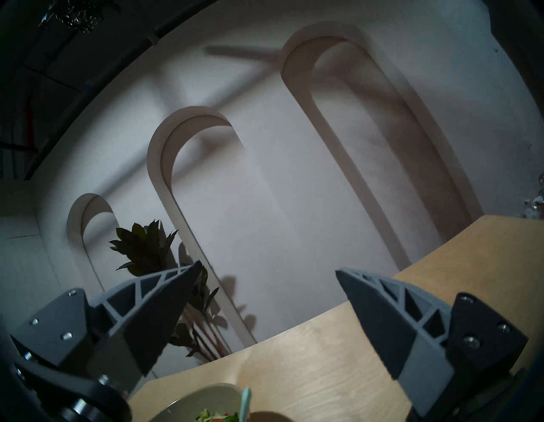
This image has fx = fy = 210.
Q: Guess how far the spot at pixel (134,54) is from the lens. Report lengths in m. Roughly is fine. Tell me briefly.
A: Depth: 1.7 m.
Q: What depth does the camera see the spot at pixel (264,165) at? Report lengths in m. Roughly is fine. Tell me briefly.
A: 1.5 m.
Q: Please give distance of the spot at pixel (199,110) from the spot at pixel (327,250). Report lengths in m. Roughly is fine. Tell me briefly.
A: It's about 1.5 m.
Q: Is the spot at pixel (199,110) nearer than 0.8 m to the camera or not? Write 1 for yes and 0 for no.
A: 0
Q: Give the depth of the spot at pixel (323,74) relative to the camera. Report lengths in m. Roughly is fine. Tell me briefly.
A: 1.6 m or so.
Q: How far off is the spot at pixel (291,297) from whoever took this picture? Report lengths in m. Roughly is fine. Tell me briefly.
A: It's roughly 1.7 m from the lens.
